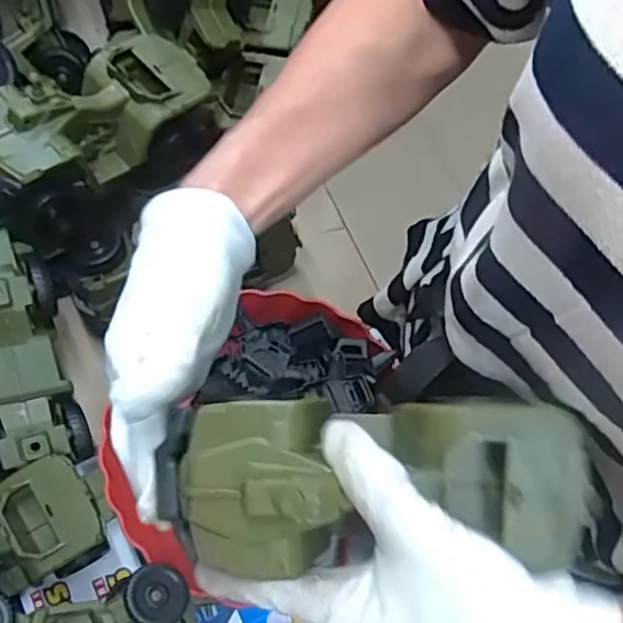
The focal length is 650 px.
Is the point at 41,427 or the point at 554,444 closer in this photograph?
the point at 554,444

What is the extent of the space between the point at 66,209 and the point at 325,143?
8.63 inches

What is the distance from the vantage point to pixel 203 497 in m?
0.276

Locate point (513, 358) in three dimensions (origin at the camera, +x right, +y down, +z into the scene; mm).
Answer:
(95, 24, 304)

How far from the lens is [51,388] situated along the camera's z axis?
1.630 ft

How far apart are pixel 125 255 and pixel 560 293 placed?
0.372m

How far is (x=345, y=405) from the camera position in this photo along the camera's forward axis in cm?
51.0

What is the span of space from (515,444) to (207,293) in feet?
0.512

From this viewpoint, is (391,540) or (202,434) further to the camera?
(202,434)

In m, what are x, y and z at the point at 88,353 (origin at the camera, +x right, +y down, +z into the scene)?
(-0.198, 0.041, 0.583)

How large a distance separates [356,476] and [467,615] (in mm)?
72

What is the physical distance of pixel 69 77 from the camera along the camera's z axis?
23.30 inches

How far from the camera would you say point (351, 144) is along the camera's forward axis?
0.387 m

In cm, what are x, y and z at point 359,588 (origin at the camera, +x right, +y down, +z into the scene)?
(2.1, 11.8, 25.8)

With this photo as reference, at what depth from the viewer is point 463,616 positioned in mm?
242

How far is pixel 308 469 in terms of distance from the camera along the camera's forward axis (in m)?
0.271

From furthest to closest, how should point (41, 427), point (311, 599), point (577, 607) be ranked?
point (41, 427), point (311, 599), point (577, 607)

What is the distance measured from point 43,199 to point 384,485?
1.092ft

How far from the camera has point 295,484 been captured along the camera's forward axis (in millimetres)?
261

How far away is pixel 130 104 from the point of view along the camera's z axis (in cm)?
50.4

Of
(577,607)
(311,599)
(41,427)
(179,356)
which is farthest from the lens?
(41,427)

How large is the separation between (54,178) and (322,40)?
206 millimetres

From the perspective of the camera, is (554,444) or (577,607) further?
(554,444)
